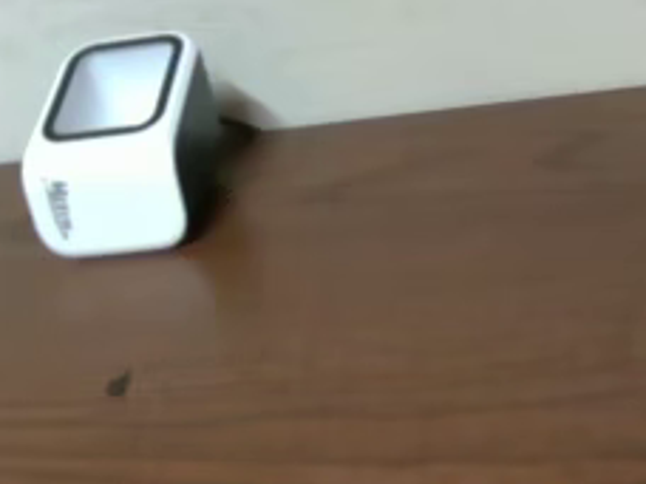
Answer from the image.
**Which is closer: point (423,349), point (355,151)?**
Point (423,349).

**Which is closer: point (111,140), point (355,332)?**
Point (355,332).

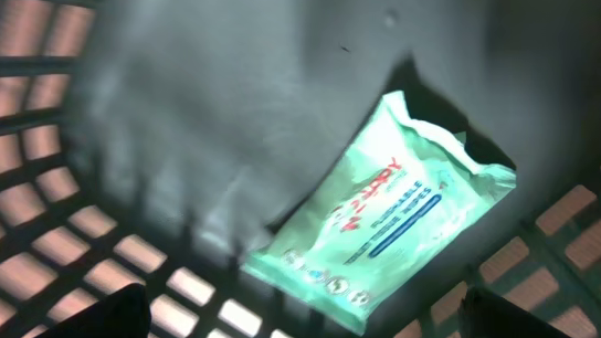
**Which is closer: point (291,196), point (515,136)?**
Point (515,136).

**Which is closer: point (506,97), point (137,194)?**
Point (506,97).

